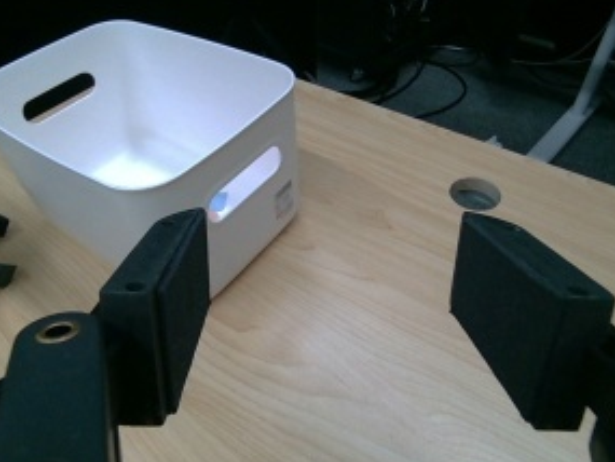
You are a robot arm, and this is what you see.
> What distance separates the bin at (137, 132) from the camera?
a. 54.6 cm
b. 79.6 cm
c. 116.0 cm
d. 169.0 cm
a. 54.6 cm
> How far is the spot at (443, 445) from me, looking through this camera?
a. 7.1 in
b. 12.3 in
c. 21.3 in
b. 12.3 in
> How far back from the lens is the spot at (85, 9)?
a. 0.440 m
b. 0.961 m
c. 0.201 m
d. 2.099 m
b. 0.961 m
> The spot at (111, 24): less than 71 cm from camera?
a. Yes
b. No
a. Yes
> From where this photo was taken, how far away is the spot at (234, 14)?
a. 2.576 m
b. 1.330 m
b. 1.330 m
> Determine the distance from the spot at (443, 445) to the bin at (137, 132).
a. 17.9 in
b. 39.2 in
a. 17.9 in
